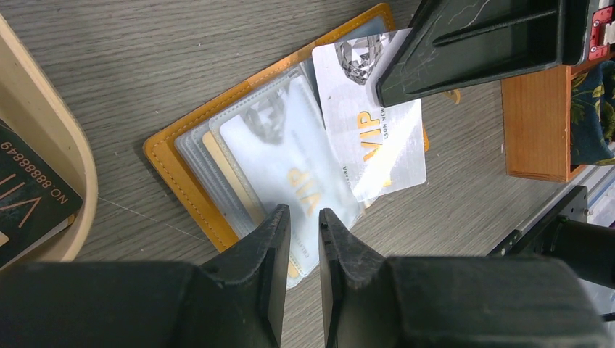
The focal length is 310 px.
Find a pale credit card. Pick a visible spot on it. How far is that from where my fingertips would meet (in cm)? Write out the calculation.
Where the fingertips would meet: at (302, 213), depth ≈ 14.9 cm
Pale credit card: at (374, 133), depth ≈ 17.0 cm
Forward = object depth − fingertip depth = 17.0 − 14.9 = 2.1 cm
Right of the fingertips ≈ 3.9 cm
Down from the fingertips ≈ -4.1 cm
Straight-line distance = √(forward² + right² + down²) = √(2.1² + 3.9² + (-4.1)²) = 6.0 cm
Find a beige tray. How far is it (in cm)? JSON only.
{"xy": [35, 112], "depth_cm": 10.9}
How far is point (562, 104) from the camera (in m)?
0.247
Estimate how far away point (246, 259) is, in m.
0.083
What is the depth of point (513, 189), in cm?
31.7
